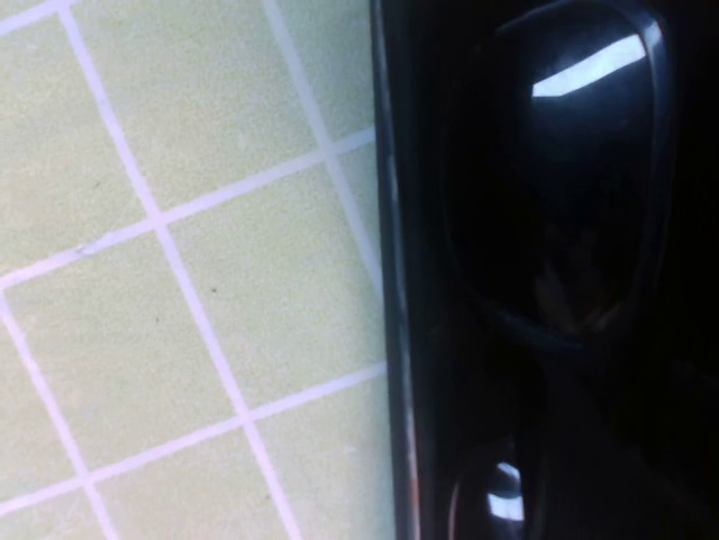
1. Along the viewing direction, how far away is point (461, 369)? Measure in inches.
From the viewpoint of this photo, point (461, 369) is 5.0 inches away.
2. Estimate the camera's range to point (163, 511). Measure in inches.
The distance from the camera to point (163, 511) is 6.2 inches.
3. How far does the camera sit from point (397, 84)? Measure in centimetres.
Along the camera's viewing axis, point (397, 84) is 12.4 centimetres out.
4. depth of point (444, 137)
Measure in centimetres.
Relative to the camera, point (444, 137) sits at a depth of 12.5 centimetres.
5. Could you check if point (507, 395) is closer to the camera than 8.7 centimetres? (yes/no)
no
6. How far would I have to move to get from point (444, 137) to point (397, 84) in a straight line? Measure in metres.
The Euclidean distance from point (444, 137) to point (397, 84) measures 0.013 metres.
